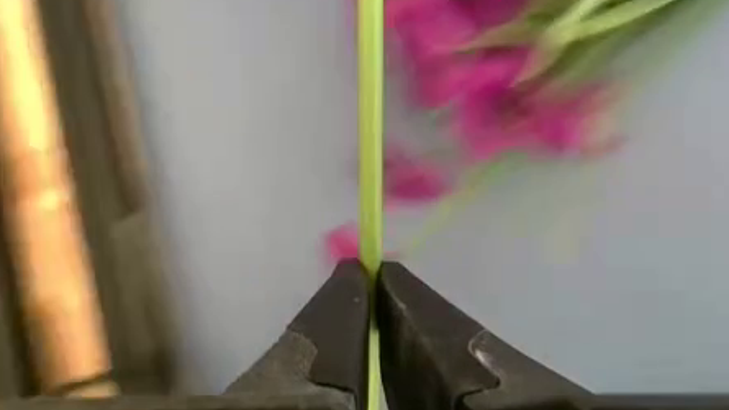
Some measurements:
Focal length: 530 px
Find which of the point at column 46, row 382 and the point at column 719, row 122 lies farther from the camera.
point at column 719, row 122
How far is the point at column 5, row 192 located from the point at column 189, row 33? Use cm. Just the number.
9.4
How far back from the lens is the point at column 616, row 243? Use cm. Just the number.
21.1
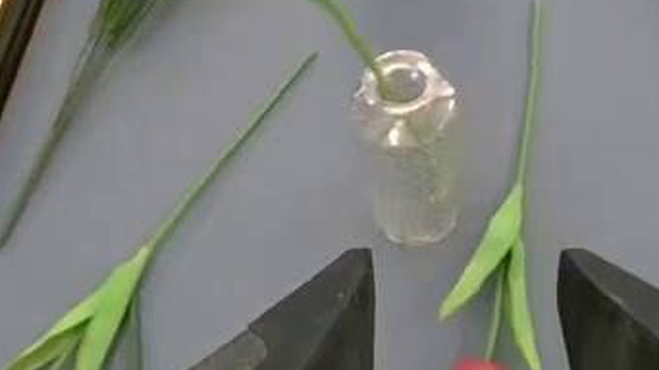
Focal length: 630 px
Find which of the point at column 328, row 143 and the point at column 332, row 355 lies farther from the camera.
point at column 328, row 143
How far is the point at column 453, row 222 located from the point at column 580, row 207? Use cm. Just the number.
8.4
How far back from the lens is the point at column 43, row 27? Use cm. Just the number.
54.0
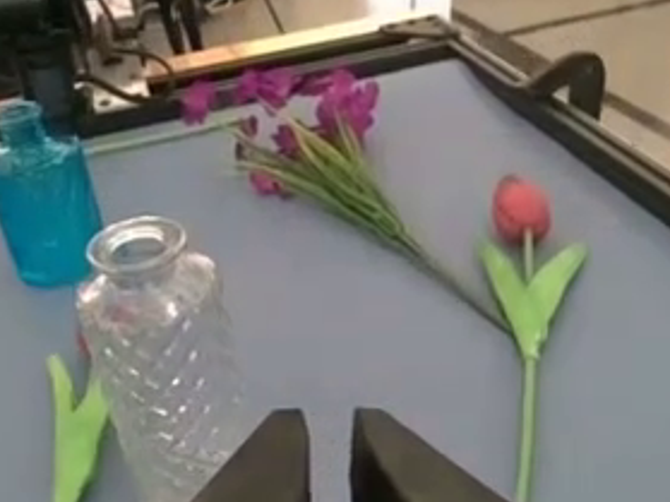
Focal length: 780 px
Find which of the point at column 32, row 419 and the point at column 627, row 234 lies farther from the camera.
point at column 627, row 234
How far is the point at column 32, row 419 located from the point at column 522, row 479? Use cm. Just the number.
24.0
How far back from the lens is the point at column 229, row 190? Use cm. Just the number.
57.4
